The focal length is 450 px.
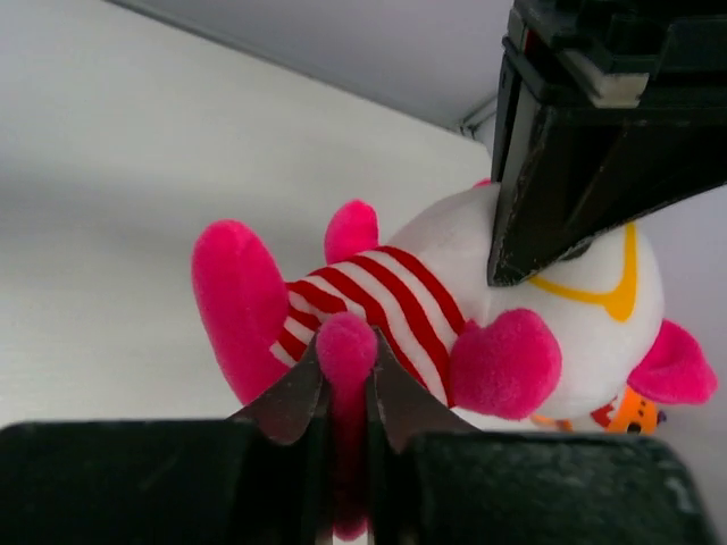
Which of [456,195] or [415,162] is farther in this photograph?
[415,162]

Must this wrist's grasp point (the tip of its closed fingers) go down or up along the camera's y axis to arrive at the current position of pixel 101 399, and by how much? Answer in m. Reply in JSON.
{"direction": "down", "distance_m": 0.054}

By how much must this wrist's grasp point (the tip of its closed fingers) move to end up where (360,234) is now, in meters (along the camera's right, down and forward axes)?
(0.003, -0.037, 0.033)

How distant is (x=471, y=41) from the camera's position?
2.043ft

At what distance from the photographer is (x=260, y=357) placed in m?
0.13

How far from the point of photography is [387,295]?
0.473ft

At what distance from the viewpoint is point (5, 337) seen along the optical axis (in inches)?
9.78

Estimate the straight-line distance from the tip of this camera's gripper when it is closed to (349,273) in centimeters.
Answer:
2.1

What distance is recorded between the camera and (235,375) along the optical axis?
5.05 inches

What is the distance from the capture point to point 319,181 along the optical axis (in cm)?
45.2

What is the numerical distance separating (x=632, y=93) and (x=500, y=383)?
80 millimetres

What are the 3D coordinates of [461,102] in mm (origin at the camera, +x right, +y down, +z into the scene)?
(166, -293, 748)

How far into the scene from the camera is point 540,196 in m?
0.12

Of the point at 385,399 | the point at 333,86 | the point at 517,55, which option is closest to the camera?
the point at 385,399

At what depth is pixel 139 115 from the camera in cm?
35.4

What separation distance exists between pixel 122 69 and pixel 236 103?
0.10 meters

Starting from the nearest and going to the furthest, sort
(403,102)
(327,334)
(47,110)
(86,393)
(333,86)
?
(327,334)
(86,393)
(47,110)
(333,86)
(403,102)

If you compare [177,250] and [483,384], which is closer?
[483,384]

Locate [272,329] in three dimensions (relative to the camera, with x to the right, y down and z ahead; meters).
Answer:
(-0.027, 0.016, 0.131)

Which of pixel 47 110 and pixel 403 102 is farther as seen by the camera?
pixel 403 102

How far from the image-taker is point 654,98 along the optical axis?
0.10 m

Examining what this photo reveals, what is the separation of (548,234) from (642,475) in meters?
0.11

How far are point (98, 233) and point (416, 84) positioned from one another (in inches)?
21.02

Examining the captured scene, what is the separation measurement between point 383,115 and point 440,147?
104 millimetres

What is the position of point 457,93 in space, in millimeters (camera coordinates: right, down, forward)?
(153, -298, 724)

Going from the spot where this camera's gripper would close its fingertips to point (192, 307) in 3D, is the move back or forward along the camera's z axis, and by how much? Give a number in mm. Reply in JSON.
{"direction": "forward", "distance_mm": 173}

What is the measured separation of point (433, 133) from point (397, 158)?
0.12 m
